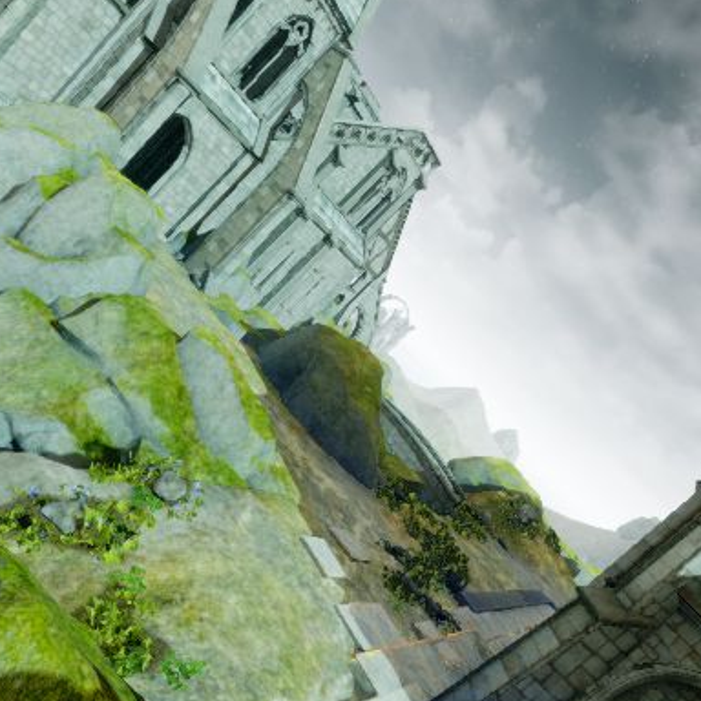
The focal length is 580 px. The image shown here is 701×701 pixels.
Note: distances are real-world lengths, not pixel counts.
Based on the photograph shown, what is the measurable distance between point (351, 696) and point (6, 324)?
10699 millimetres

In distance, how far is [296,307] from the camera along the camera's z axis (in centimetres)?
3616

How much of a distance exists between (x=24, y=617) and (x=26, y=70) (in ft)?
74.3

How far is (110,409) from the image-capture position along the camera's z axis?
12.6 m

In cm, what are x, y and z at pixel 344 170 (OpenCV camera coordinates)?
(-47, -1005, 3236)

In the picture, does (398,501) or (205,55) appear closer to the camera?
(205,55)

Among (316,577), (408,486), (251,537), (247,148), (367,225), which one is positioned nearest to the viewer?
(251,537)

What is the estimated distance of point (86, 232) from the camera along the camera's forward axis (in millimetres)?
14551

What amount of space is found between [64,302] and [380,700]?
1101 cm

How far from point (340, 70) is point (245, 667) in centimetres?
2380

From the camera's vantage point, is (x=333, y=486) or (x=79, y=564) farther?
(x=333, y=486)

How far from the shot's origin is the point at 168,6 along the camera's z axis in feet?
68.4

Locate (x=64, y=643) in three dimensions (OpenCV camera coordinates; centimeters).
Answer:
(-167, 170, 334)

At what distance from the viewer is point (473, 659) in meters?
15.1

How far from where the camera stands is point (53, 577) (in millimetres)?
8224

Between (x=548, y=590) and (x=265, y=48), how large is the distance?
3223 centimetres

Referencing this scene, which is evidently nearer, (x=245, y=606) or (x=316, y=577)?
(x=245, y=606)

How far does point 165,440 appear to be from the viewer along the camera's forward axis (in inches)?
494

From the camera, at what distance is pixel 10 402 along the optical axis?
11739mm

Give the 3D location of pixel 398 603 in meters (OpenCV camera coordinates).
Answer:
(1.12, 6.12, 14.39)

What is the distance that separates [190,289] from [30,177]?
26.2 feet

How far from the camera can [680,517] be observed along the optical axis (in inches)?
747

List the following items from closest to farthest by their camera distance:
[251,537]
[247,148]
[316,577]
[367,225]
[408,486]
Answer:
1. [251,537]
2. [316,577]
3. [408,486]
4. [247,148]
5. [367,225]
